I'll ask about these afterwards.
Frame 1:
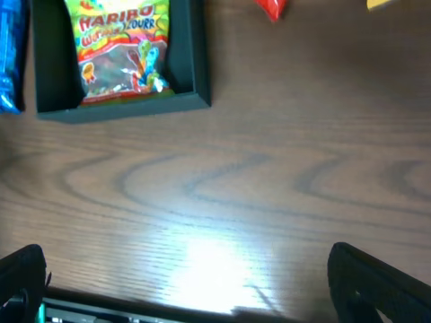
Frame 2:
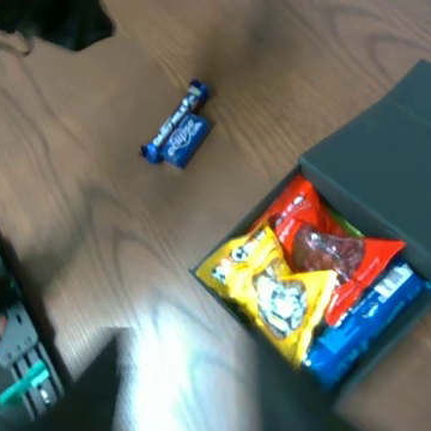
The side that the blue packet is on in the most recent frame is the right.
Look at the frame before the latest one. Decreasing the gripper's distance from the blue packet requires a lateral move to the left.
